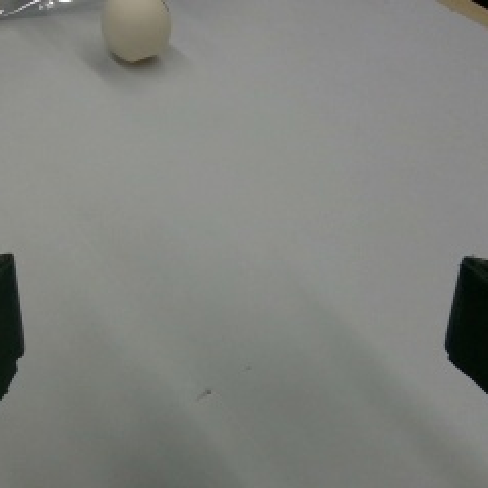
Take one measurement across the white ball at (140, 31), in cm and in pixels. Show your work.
Real span ≈ 3.7 cm
Edges: (102, 31), (169, 31)
Span in pixels = 169 − 102 = 67 px
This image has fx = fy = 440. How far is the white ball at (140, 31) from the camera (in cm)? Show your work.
Distance from the camera = focal length × real span ÷ span in pixels = 440 × 3.7 ÷ 67 = 24.3 cm
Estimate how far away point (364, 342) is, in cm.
17.5
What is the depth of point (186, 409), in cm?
15.1
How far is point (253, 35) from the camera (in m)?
0.300
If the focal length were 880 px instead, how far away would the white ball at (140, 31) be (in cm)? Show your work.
Distance from the camera = focal length × real span ÷ span in pixels = 880 × 3.7 ÷ 67 = 48.6 cm
